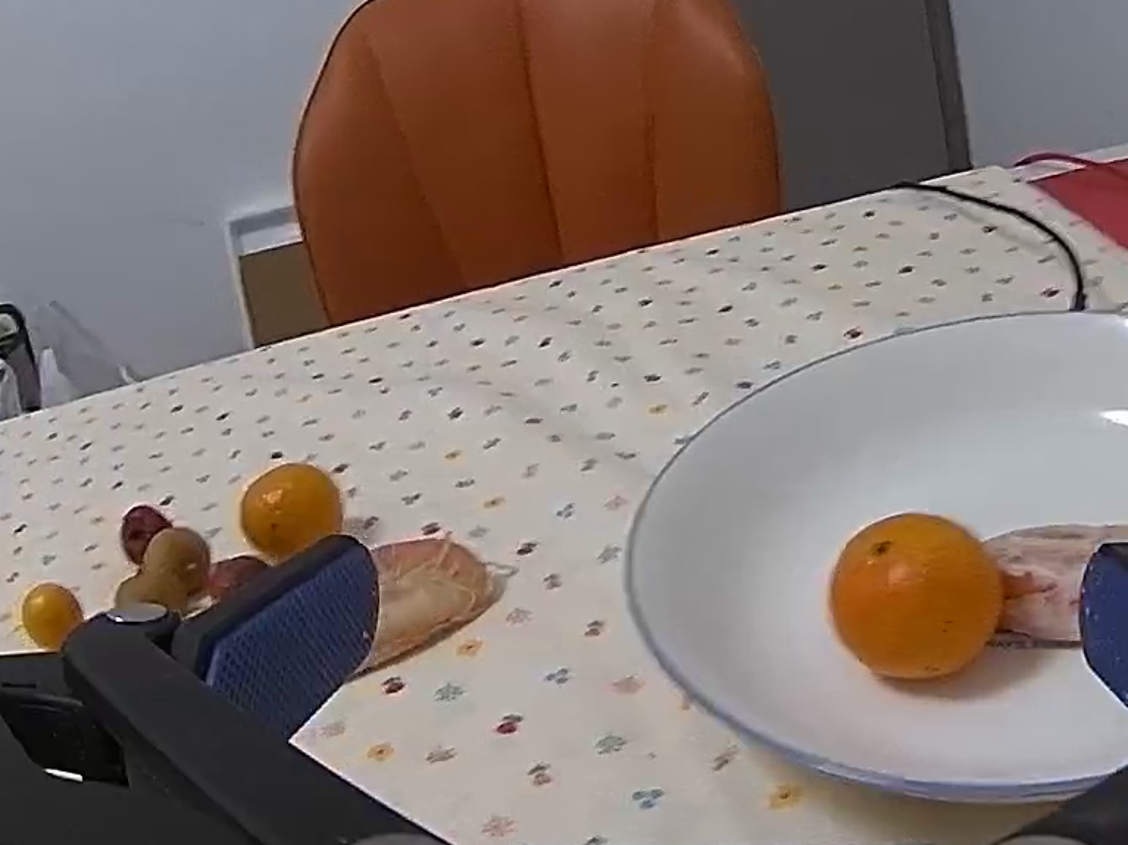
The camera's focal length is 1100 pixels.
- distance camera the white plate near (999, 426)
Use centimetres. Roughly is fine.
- Depth: 35 cm.
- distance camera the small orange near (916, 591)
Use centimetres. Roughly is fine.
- Depth: 25 cm.
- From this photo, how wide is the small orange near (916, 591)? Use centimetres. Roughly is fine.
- Maybe 4 cm.
